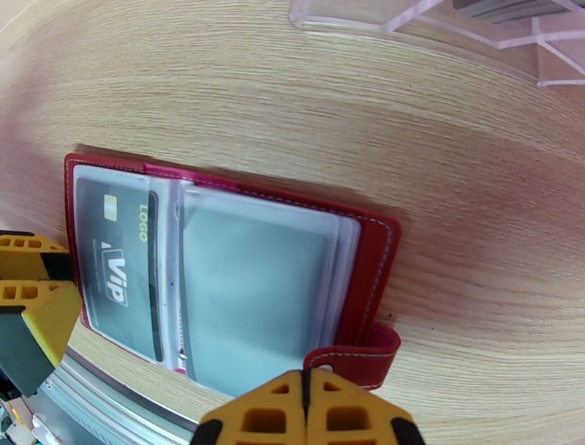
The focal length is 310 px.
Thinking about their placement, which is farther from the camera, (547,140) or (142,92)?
(142,92)

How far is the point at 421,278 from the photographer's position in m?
0.104

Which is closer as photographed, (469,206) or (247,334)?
(469,206)

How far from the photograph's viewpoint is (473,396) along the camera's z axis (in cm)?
11.3

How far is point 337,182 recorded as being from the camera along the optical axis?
3.97 inches

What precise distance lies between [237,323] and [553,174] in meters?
0.135

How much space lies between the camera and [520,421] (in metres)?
0.113

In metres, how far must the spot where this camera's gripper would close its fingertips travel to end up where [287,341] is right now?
0.023

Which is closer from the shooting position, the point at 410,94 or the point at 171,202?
the point at 410,94

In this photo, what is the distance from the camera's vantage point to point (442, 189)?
0.309 ft

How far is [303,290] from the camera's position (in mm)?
105

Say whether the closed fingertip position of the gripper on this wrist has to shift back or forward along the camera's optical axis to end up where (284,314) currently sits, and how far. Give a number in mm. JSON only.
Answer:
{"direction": "forward", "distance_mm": 18}

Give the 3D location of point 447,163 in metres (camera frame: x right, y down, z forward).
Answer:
(0.047, -0.022, 0.091)

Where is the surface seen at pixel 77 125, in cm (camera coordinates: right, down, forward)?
(-11.6, -5.3, 11.6)

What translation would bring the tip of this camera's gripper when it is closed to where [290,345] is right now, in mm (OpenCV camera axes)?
(-7, -5, 21)

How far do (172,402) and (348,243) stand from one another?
0.154 metres

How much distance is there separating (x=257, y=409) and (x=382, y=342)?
0.182ft

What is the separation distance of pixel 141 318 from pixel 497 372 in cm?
17.1

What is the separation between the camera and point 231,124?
102 millimetres

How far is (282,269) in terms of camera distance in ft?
0.342

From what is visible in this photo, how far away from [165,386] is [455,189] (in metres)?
0.181

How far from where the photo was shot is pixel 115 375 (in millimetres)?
165

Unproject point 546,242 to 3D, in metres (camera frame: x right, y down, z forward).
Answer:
(0.094, 0.005, 0.089)

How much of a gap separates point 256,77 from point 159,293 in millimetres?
97

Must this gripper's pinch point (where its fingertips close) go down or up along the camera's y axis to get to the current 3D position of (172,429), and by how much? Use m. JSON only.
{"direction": "down", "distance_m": 0.095}
